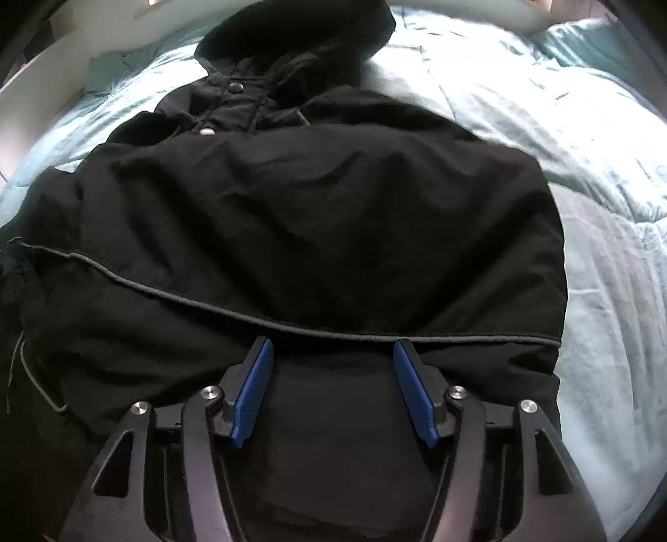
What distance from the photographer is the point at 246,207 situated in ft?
0.33

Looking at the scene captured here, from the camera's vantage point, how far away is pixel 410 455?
6.7 centimetres

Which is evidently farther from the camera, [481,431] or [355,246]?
[355,246]

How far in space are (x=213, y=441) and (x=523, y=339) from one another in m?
0.11

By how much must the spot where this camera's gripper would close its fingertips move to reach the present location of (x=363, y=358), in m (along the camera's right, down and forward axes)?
(0.013, -0.001, -0.022)

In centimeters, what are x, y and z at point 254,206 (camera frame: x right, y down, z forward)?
(-3.2, -2.9, 9.9)

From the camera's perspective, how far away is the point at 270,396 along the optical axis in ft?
0.30

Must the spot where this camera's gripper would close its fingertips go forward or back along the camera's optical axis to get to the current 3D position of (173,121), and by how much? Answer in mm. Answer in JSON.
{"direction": "forward", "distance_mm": 29}

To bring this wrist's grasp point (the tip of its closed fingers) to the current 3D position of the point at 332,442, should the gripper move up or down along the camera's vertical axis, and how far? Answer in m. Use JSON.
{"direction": "down", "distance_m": 0.021}

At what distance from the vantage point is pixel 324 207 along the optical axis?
0.324 feet

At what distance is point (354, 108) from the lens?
142 millimetres

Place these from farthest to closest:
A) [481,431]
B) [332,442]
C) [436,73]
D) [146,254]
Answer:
[436,73] → [146,254] → [332,442] → [481,431]

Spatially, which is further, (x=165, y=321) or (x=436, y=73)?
(x=436, y=73)

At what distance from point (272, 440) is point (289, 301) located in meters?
0.06

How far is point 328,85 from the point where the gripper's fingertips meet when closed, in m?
0.19

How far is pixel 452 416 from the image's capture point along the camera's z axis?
2.51 inches

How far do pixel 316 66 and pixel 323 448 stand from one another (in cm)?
23.8

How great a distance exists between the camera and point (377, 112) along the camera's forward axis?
0.14 meters

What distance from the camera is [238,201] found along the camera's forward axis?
0.10m

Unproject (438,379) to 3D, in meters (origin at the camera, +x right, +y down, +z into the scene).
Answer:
(0.037, 0.035, 0.078)

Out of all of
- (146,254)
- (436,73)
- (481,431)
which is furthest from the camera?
(436,73)

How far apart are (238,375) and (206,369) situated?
1.9 centimetres

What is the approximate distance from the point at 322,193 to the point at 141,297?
0.09m

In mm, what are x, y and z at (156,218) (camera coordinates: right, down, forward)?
(-82, -27, 97)

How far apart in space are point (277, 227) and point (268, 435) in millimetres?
80

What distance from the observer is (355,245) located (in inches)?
3.97
